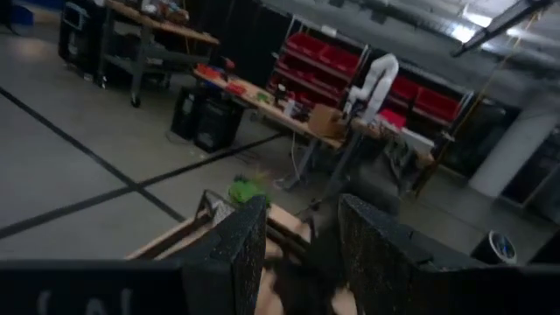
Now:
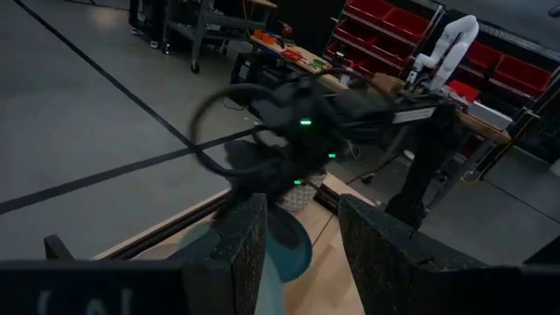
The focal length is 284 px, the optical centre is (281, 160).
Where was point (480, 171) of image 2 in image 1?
[414, 189]
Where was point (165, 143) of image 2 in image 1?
[102, 183]
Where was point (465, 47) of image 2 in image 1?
[390, 82]
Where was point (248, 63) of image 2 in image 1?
[191, 96]
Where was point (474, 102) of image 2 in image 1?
[402, 129]
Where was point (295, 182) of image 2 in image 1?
moved
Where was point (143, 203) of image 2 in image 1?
[75, 252]
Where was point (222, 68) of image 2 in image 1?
[165, 102]
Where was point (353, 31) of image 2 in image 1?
[292, 66]
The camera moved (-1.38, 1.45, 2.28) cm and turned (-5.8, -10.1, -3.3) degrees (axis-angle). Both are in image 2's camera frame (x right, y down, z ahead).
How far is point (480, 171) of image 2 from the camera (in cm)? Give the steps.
Match in image 1: (414, 189)
Lens distortion: small
Without the rotation = (414, 189) rotated by (5.8, 10.1, 3.3) degrees = (479, 172)
Disparity in x = 479 − 480 = -1 px, too small to triangulate
Depth ≈ 406.1 cm
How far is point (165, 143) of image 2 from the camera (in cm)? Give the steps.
Match in image 1: (102, 183)
Lens distortion: small
Without the rotation = (102, 183) rotated by (5.8, 10.1, 3.3) degrees = (166, 145)
Disparity in y = 145 − 143 = 2 px, too small to triangulate
Depth ≈ 232.1 cm
